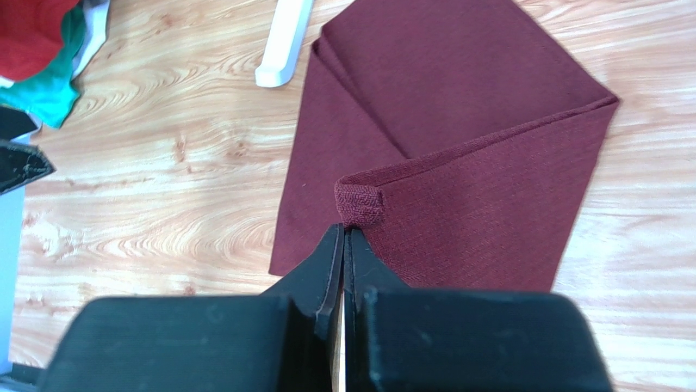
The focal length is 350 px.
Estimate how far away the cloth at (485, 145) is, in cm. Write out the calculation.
Physical span: about 26.2 cm
Edges: (297, 129), (598, 155)
Span in pixels = sqrt((598 - 297)^2 + (155 - 129)^2) = 302 px
Depth = focal length * physical span / span in pixels = 350 * 26.2 / 302 = 30.4 cm
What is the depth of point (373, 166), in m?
0.33
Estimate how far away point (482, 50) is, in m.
0.30
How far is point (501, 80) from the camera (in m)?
0.29
